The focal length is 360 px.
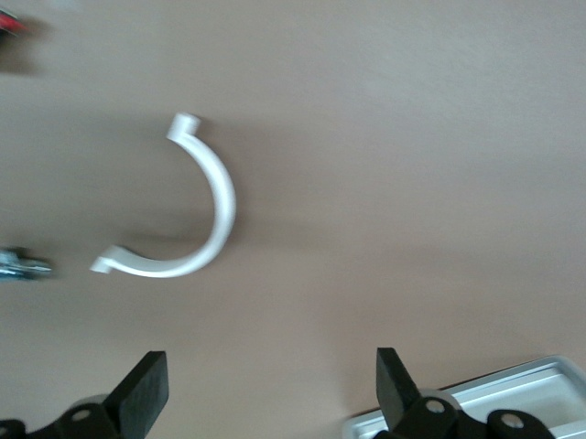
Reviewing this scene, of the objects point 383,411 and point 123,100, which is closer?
point 383,411

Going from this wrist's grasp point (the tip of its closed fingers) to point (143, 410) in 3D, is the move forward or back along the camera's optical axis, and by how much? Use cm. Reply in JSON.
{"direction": "back", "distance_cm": 3.7}

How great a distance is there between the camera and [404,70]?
32.6 centimetres

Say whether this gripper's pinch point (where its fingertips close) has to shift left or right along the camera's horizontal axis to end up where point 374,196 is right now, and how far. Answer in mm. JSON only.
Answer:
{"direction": "right", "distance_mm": 92}

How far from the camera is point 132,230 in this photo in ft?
1.25

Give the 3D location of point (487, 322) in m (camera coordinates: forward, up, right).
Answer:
(0.417, -0.117, 0.227)

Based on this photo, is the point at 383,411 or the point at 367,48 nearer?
the point at 383,411

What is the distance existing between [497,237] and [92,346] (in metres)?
0.49

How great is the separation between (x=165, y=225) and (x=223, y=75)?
16.5 cm

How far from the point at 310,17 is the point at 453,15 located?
126mm

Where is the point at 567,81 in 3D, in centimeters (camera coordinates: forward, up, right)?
(32.8, 13.2, 25.2)

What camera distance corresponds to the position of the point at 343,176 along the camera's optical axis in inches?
14.18

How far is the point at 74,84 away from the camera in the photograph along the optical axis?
1.085 ft

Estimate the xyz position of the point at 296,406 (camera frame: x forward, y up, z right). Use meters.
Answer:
(0.466, -0.242, 0.000)

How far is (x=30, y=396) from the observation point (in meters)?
0.46

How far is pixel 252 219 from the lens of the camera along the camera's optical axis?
37.6cm

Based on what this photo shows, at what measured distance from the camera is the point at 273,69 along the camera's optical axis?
32.6 centimetres

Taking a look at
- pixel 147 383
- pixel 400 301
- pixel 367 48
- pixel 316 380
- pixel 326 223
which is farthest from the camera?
pixel 316 380

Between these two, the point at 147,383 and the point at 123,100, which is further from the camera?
the point at 123,100

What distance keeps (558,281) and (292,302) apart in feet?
0.99

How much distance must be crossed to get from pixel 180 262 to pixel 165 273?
19 mm

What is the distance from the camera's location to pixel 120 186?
36.4cm

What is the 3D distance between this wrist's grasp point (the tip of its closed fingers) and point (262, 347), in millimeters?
285

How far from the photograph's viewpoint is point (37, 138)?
0.35 meters

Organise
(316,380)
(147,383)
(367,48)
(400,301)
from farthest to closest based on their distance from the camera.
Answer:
(316,380)
(400,301)
(367,48)
(147,383)

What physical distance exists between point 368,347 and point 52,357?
0.39 m

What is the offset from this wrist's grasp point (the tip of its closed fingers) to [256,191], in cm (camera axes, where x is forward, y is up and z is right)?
(20.2, 9.5, -3.0)
